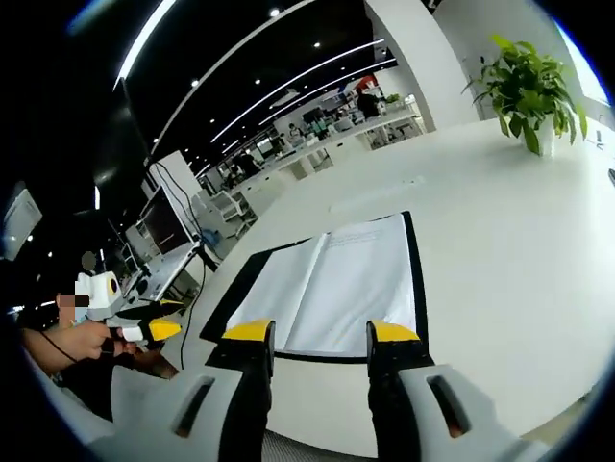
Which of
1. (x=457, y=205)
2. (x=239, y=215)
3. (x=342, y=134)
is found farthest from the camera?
(x=239, y=215)

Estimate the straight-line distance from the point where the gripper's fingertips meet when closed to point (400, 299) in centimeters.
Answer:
16.1

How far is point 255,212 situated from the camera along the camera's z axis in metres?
3.06

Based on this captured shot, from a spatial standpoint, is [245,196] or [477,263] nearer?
[477,263]

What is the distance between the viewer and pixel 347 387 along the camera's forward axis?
0.19 meters

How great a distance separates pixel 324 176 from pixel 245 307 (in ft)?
2.60

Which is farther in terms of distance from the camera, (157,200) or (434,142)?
(434,142)

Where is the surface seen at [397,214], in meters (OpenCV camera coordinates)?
(0.182, -0.047, 0.425)

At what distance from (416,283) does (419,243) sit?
92 mm

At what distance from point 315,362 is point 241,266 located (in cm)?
45.5

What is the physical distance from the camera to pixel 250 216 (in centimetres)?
338.4

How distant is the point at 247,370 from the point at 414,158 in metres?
0.79

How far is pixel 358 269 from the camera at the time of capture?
1.114ft

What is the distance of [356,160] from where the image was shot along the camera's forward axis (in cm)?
102.0

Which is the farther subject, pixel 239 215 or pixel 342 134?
pixel 239 215

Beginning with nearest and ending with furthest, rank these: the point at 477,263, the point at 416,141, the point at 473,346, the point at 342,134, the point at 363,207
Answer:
the point at 473,346 → the point at 477,263 → the point at 363,207 → the point at 416,141 → the point at 342,134

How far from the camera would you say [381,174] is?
0.68 meters

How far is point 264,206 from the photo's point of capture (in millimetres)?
2928

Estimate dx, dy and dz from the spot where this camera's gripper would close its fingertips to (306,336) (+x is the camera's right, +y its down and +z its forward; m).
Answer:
(-0.018, 0.086, 0.146)

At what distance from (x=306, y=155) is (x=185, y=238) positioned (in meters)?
2.32

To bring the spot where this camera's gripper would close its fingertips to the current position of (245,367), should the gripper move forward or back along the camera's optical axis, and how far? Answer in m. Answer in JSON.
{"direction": "back", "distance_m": 0.063}

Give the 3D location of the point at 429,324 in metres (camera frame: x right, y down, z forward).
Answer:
(0.139, 0.109, 0.203)

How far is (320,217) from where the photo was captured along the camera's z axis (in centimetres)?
62.7

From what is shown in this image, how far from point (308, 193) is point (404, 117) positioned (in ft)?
6.57

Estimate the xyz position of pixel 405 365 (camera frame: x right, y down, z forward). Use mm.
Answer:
(36, 52, 63)

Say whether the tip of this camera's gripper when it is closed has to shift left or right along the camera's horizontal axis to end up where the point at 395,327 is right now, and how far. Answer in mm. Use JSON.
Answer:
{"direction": "right", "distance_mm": 39}

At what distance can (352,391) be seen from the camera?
18.1 cm
